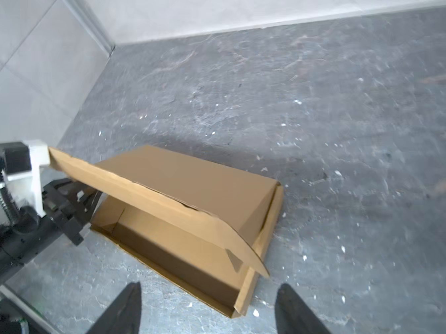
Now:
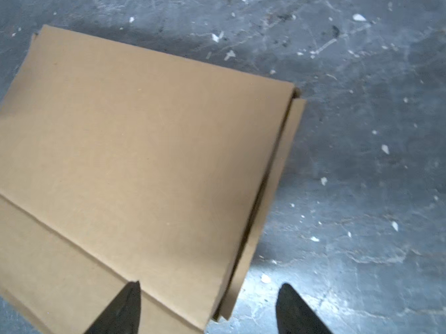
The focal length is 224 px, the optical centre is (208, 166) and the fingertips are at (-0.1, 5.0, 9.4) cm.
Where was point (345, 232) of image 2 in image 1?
[312, 295]
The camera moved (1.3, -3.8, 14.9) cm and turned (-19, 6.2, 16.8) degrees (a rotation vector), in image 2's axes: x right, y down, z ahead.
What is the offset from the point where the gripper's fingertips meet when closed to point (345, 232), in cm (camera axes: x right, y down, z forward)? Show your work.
Same point in image 1: (312, 295)
Lens distortion: small
Corrected for the turn = (312, 295) rotated by (19, -6.2, -16.8) degrees = (293, 181)
Disparity in x = 293 - 345 = -52 px
Pixels from centre = 293 - 208 = 85 px
Depth = (focal length * move right - pixels from centre * move ahead) / disparity = (224 * 1.3 - 85 * 14.9) / (-52) = (291.2 - 1266.5) / (-52) = -975.3 / (-52) = 18.8 cm
Right of the camera: about 11.5 cm
Down from the camera: about 5.3 cm
Offset = (right, down, depth) - fingertips = (11.5, 5.3, 18.8) - (-0.1, 5.0, 9.4) = (11.6, 0.3, 9.4) cm
Is that point where the fingertips would close? no
